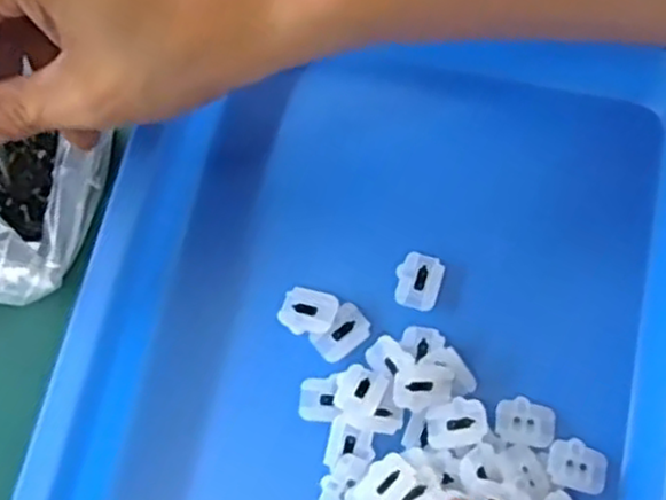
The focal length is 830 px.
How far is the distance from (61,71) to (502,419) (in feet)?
0.620

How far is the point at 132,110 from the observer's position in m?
0.271

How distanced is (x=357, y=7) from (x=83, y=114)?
0.093 m

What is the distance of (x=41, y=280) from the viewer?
30.7 cm

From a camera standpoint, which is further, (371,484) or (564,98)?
(564,98)

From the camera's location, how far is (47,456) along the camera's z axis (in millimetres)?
305

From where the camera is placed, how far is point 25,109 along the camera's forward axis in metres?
0.282

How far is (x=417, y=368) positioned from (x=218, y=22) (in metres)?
0.134

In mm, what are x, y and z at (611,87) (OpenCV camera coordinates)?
(115, -67, 336)

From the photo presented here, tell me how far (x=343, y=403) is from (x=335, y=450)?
0.74 inches

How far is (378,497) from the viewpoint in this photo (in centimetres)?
28.0

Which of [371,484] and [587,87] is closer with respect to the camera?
[371,484]

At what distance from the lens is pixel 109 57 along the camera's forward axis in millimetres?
260

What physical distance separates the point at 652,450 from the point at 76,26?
0.243 meters

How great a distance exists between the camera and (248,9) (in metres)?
0.257

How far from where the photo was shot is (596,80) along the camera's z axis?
0.337 m

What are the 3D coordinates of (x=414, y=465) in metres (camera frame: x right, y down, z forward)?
(0.028, 0.074, 0.283)

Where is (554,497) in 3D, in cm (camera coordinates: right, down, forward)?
(7.7, 8.5, 27.8)

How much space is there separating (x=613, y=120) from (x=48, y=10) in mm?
213

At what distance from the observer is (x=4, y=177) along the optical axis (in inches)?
13.55

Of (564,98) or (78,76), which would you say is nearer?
(78,76)
